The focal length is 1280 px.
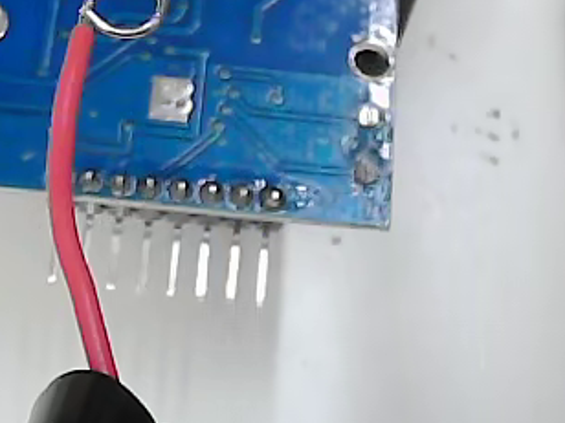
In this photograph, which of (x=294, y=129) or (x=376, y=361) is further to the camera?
(x=376, y=361)

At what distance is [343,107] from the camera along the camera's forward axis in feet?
0.74

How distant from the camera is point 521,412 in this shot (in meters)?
0.29

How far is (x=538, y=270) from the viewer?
301 mm

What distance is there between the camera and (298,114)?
226 mm

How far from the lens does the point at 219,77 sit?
0.23m

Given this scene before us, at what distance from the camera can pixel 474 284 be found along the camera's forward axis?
0.30 meters

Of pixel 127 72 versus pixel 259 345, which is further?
pixel 259 345

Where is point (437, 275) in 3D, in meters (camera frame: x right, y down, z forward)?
(0.037, 0.015, 0.299)

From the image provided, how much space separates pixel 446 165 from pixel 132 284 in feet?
0.27

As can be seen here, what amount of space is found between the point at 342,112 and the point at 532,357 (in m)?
0.10

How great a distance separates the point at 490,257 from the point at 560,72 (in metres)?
0.06

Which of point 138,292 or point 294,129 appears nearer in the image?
point 294,129

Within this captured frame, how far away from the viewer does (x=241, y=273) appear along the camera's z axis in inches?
11.69

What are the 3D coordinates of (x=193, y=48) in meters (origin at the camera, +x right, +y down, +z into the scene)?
(-0.016, -0.030, 0.229)

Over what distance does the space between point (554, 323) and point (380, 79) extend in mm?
97

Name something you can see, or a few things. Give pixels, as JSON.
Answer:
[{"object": "red wire", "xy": [63, 198]}]

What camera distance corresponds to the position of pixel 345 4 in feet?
0.77
